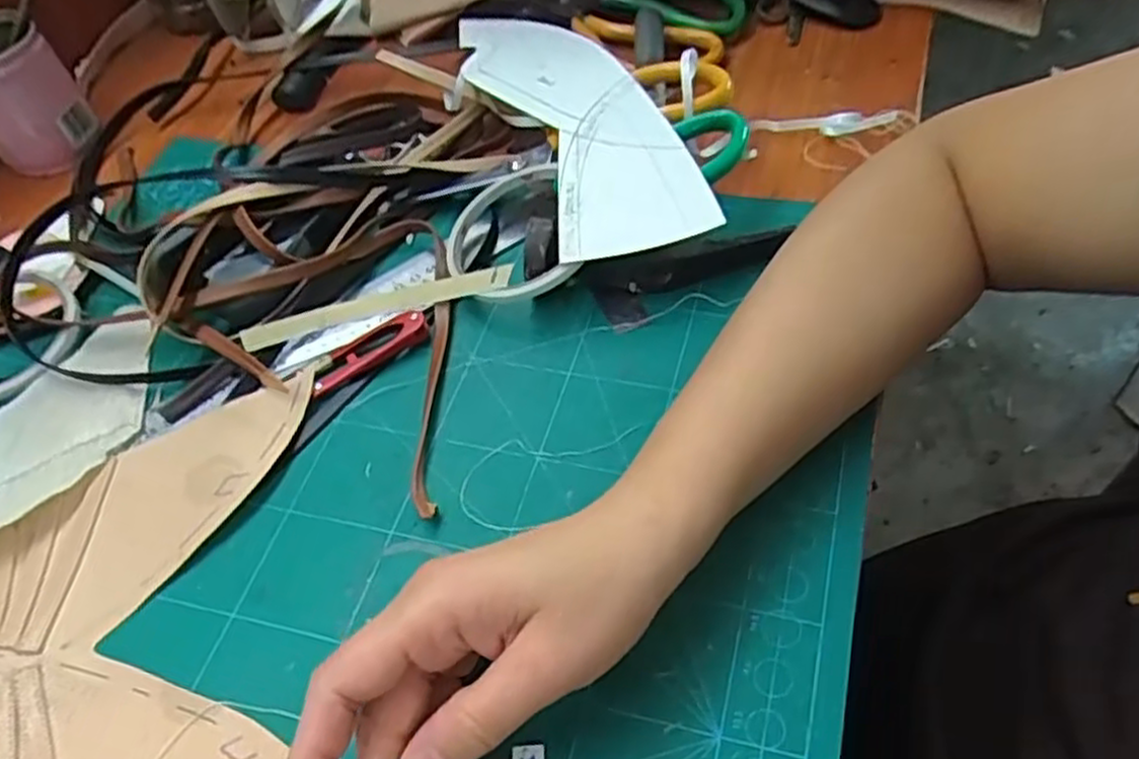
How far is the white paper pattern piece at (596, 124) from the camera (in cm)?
45.0
